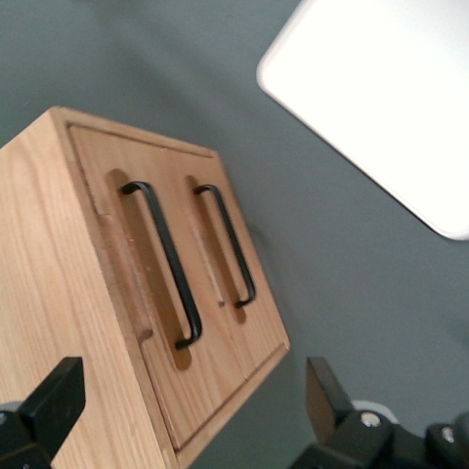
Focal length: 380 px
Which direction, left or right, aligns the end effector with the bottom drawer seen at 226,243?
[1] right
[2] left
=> [1] right
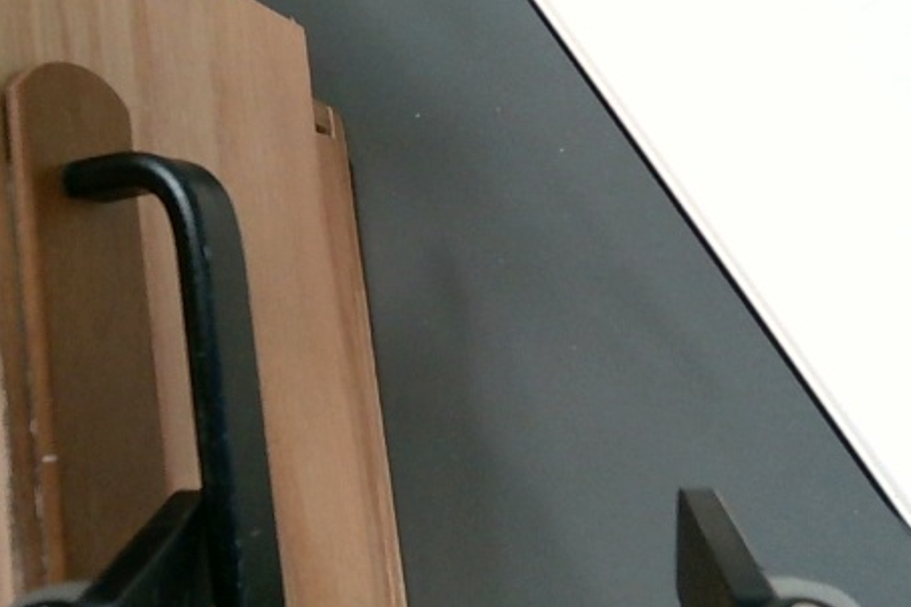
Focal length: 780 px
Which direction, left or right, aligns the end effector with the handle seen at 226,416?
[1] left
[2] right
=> [1] left
